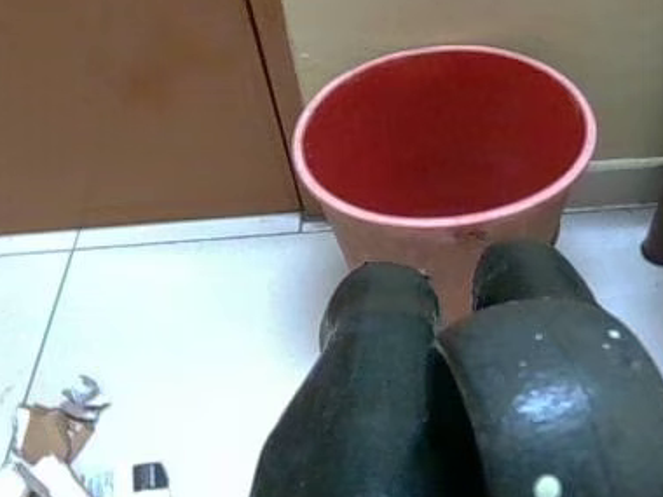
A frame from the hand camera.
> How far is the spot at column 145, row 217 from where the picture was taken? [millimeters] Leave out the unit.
1048
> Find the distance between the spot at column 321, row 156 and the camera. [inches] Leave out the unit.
30.1
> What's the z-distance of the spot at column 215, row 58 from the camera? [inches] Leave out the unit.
32.7
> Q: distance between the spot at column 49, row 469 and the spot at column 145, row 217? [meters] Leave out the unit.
0.367
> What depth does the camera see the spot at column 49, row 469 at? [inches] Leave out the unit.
32.7
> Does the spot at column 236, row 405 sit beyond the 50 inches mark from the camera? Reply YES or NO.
NO
